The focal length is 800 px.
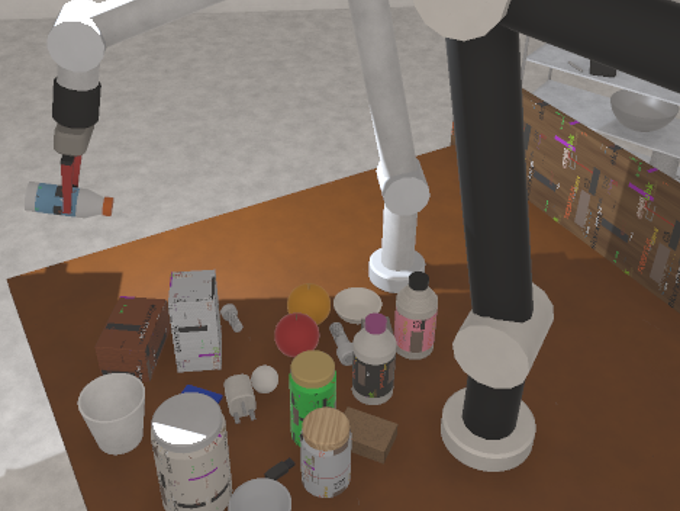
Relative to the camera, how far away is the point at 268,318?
131.2 cm

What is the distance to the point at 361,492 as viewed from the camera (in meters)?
1.057

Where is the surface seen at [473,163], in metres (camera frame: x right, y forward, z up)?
(0.143, 0.851, 0.099)

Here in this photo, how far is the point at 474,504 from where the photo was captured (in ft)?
3.430

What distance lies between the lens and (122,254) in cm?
143.8

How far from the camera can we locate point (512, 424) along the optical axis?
1077 mm

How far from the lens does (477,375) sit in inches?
39.37

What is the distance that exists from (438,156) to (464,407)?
2.482ft

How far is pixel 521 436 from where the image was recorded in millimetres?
1087

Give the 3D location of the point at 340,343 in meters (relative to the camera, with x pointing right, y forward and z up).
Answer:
(0.000, 1.238, -0.134)

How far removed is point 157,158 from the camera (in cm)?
287.2

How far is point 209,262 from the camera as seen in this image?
142.5 cm

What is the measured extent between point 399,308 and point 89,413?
1.503 ft

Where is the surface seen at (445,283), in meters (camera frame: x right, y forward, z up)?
(0.183, 1.386, -0.048)

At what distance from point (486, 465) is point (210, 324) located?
16.86 inches
